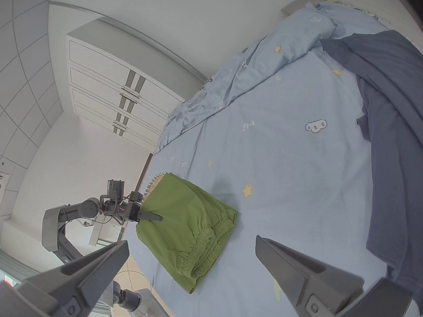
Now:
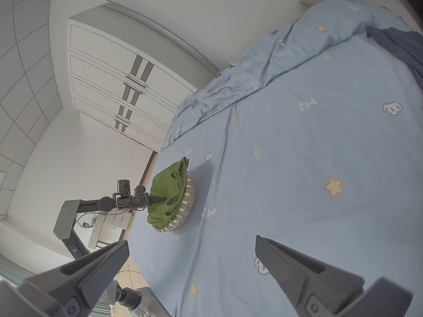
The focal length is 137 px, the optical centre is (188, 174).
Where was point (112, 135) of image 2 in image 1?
[110, 138]
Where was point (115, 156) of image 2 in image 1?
[114, 158]
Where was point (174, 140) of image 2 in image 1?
[164, 147]
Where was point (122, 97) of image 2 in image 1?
[119, 105]
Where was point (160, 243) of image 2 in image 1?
hidden
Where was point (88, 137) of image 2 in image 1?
[88, 140]
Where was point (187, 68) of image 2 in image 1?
[176, 80]
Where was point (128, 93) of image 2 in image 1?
[124, 102]
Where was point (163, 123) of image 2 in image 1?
[157, 128]
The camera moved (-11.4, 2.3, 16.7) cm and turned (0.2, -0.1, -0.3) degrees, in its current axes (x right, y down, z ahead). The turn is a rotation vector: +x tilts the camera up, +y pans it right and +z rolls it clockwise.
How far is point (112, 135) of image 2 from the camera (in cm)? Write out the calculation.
Match in image 1: (110, 138)
Lens distortion: too large to triangulate
Depth ~ 316.1 cm
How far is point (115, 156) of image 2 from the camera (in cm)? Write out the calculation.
Match in image 1: (114, 158)
Lens distortion: too large to triangulate
Depth ~ 317.6 cm
